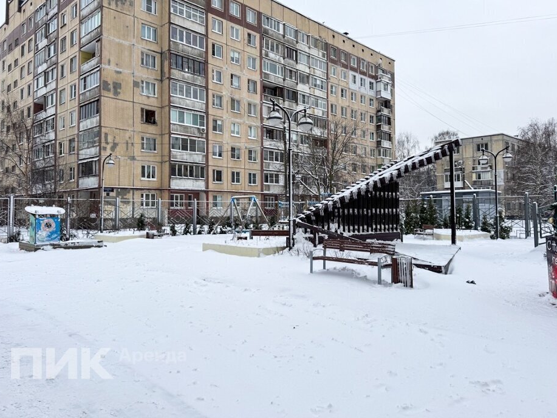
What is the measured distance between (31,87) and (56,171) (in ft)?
62.1

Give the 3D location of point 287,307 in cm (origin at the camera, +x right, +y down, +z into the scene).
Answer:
(15, 157, 641)

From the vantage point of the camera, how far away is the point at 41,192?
35046mm

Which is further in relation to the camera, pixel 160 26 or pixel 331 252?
pixel 160 26

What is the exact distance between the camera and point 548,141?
53.2 m

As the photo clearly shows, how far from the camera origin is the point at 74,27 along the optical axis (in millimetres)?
39399

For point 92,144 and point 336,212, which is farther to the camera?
point 92,144

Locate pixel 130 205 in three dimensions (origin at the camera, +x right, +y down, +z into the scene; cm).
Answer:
(-1183, -27, 3183)

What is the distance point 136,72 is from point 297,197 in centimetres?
2023

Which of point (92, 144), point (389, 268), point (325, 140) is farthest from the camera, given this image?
point (325, 140)

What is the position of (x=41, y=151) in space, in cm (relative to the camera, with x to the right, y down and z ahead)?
(-2605, -630, 4361)

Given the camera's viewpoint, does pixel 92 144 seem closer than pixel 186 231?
No

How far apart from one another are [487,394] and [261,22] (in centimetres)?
5061

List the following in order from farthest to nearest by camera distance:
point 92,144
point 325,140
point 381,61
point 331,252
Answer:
1. point 381,61
2. point 325,140
3. point 92,144
4. point 331,252

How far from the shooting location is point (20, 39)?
50520mm

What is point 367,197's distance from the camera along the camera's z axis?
1384 centimetres

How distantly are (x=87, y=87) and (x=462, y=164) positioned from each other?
64.9 m

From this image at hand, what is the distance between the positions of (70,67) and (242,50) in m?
18.3

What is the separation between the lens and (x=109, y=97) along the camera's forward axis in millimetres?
35838

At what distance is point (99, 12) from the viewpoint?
118 feet

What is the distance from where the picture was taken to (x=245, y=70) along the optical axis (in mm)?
46017

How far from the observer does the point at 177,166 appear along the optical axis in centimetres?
3903

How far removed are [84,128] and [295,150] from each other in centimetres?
1986
